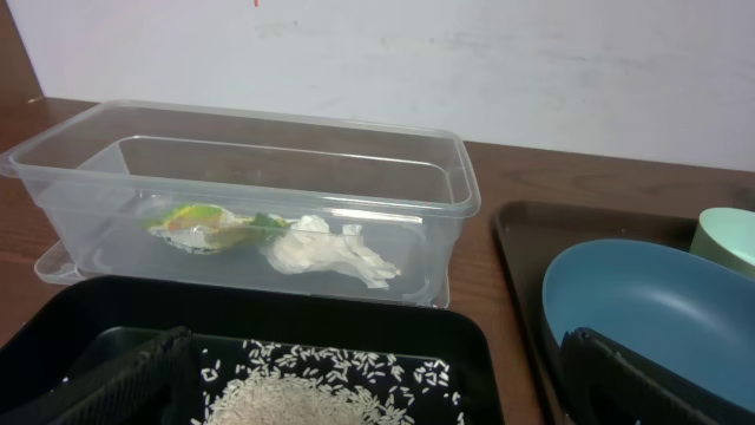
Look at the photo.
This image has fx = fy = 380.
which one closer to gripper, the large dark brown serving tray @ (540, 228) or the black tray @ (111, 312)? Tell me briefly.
It would be the black tray.
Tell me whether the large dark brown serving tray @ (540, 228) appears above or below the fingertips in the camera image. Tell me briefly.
In the camera image, the large dark brown serving tray @ (540, 228) is above the fingertips.
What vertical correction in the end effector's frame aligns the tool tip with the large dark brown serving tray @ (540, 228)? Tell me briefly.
It's 12.1 cm down.
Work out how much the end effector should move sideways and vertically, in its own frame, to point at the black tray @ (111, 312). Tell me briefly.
Go 18.0 cm left and 10.0 cm down.
